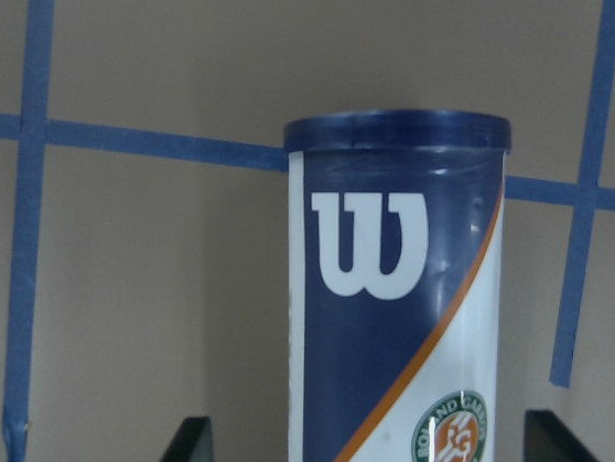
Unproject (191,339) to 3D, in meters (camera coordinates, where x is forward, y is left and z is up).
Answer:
(0.219, 0.049, -0.046)

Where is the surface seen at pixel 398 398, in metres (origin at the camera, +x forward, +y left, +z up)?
(0.152, -0.027, -0.050)

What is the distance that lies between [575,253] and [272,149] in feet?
0.469

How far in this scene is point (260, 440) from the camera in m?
0.223

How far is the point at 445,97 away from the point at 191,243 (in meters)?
0.124

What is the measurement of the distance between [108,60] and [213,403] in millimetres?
148

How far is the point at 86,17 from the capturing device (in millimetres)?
208

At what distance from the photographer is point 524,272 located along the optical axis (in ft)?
0.742

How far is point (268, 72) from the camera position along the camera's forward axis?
213 millimetres

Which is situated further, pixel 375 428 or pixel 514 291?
pixel 514 291

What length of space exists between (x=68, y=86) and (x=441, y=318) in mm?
169

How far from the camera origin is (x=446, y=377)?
15.2cm

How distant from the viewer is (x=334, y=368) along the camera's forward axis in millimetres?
158

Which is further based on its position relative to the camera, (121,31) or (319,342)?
(121,31)

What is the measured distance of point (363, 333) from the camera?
0.153 meters

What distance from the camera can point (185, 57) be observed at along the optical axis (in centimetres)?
21.1

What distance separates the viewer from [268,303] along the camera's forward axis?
0.219m

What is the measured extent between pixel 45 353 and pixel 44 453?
44 millimetres

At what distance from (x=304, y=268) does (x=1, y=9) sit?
160mm

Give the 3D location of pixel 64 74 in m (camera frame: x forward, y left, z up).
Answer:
(0.209, 0.097, 0.062)
